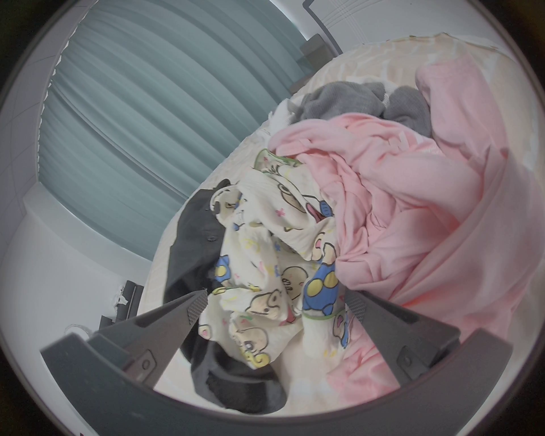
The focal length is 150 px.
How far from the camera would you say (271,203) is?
0.445 feet

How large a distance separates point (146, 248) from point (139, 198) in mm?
995

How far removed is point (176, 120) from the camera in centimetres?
88.9

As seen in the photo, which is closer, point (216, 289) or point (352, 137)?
point (352, 137)

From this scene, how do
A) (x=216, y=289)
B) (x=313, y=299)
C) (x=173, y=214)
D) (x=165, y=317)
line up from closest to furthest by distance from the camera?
1. (x=165, y=317)
2. (x=313, y=299)
3. (x=216, y=289)
4. (x=173, y=214)

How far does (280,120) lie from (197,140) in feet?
3.785

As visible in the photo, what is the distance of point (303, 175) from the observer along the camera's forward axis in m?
0.132

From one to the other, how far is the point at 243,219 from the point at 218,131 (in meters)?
1.184

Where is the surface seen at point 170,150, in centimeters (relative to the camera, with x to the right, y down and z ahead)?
(-87.0, -57.8, 103.3)

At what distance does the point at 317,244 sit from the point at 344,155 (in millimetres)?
75

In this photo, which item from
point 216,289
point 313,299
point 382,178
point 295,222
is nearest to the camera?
point 382,178

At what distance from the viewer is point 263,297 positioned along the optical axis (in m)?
0.113

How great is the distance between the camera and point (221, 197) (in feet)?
0.686

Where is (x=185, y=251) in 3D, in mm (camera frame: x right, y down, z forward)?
(-110, 42, 168)

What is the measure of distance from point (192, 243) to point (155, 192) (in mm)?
1566

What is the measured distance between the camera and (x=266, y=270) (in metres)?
0.123

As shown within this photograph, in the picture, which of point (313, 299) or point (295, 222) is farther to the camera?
point (295, 222)

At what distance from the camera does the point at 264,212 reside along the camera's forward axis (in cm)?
13.0

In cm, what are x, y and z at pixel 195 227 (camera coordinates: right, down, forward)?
(-11.1, 1.3, 19.9)

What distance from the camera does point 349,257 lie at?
0.089 m

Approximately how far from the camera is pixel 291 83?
0.907 meters

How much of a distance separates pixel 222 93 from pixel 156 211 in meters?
1.388

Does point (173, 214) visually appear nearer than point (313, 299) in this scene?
No
